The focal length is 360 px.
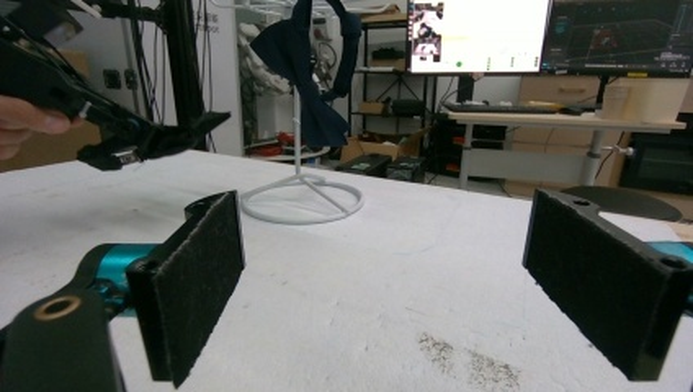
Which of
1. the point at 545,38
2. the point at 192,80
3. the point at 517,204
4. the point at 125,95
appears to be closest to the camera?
the point at 517,204

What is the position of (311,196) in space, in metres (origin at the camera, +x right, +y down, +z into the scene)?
(-0.041, 0.002, 0.420)

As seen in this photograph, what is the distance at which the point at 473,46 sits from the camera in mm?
1618

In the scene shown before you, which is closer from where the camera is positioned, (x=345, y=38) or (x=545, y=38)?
(x=345, y=38)

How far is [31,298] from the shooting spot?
0.736 ft

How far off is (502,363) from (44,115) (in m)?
0.341

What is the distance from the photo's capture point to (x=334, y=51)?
3.488 metres

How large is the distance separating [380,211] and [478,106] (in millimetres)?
1312

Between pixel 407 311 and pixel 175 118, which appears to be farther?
pixel 175 118

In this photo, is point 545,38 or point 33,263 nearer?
point 33,263

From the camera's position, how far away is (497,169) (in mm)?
1847

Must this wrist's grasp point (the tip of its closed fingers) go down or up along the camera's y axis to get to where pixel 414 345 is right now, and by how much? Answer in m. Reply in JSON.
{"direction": "down", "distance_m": 0.074}

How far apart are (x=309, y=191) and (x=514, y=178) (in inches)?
66.38

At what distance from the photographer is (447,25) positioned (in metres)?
1.613

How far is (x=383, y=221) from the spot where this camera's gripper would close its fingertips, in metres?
0.240

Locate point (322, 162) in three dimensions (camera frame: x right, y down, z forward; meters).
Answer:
(-0.201, -0.277, 3.020)

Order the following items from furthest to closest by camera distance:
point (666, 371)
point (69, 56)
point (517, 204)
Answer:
1. point (69, 56)
2. point (517, 204)
3. point (666, 371)

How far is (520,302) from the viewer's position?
225 millimetres

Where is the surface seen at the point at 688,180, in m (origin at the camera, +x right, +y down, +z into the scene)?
(1.998, -0.085, 2.060)

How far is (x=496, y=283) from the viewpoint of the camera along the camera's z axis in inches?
9.72

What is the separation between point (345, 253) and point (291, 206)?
0.122m

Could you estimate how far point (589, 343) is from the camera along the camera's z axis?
191 millimetres

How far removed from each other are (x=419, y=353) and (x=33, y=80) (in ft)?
1.020

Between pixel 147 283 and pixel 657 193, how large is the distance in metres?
2.826

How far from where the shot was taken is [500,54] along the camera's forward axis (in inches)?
63.29

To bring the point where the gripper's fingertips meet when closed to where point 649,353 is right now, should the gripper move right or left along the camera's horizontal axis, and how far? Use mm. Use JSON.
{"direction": "right", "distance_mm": 47}

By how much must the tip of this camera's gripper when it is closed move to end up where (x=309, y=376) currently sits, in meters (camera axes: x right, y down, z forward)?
(-0.026, 0.080, 0.057)
